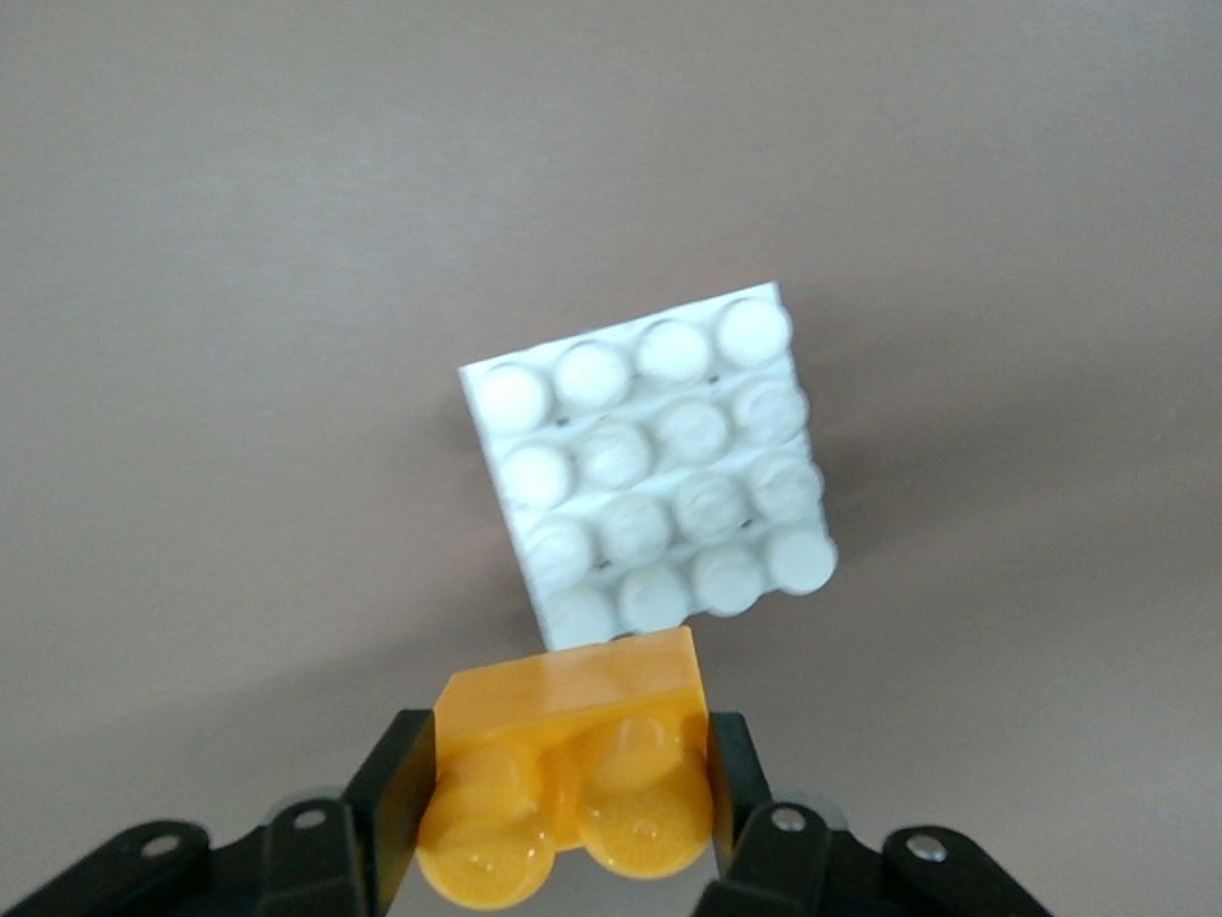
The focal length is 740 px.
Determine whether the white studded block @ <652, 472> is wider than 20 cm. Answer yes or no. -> No.
